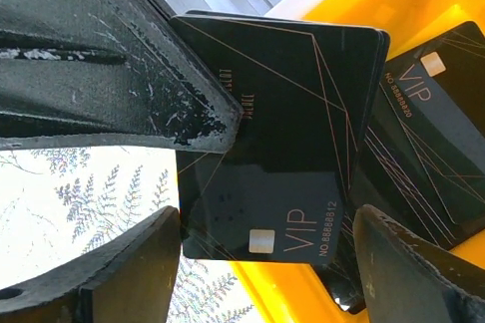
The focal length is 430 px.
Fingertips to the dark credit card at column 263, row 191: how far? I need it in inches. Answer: 0.8 inches
